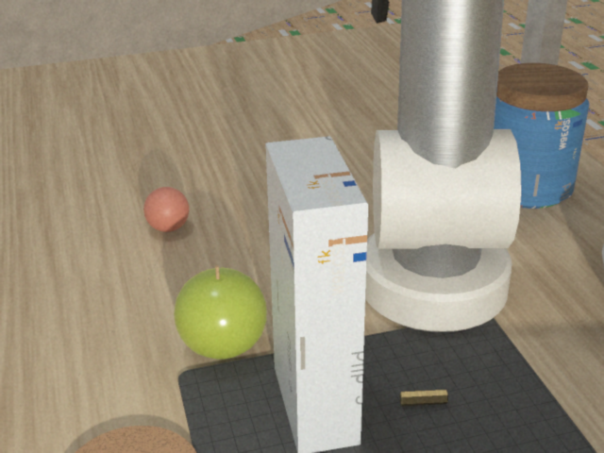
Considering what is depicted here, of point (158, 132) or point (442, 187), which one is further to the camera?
point (158, 132)

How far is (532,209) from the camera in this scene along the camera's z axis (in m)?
0.787

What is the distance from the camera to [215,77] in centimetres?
107.2

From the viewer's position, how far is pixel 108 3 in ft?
10.180

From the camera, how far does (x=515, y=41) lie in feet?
11.582

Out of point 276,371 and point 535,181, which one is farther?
point 535,181

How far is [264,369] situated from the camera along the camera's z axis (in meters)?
0.600

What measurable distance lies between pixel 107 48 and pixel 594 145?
1779 millimetres

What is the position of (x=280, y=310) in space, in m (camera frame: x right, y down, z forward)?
(-0.013, 0.052, 0.530)

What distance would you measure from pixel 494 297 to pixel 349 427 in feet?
0.556

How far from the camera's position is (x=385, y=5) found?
81.9 centimetres

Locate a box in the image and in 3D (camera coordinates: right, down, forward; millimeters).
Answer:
(317, 290), at (9, 35, 466)

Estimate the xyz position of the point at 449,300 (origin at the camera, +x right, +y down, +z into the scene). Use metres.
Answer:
(0.107, 0.054, 0.614)

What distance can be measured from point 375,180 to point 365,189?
6.81 inches

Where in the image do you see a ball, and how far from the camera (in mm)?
(166, 209), 736 mm

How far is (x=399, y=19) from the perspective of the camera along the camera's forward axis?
12.429 ft

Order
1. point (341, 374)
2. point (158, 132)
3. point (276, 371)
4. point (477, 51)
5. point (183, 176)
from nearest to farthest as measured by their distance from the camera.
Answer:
point (341, 374), point (477, 51), point (276, 371), point (183, 176), point (158, 132)

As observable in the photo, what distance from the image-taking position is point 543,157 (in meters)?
0.753

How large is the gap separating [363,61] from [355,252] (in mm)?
696
